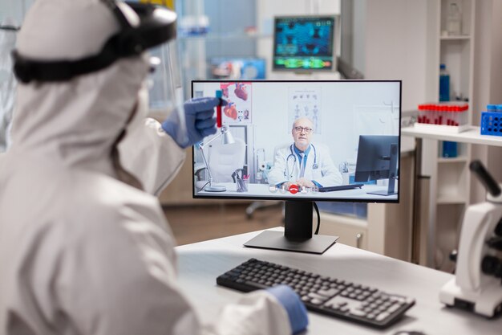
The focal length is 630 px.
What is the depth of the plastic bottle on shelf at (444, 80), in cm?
325.7
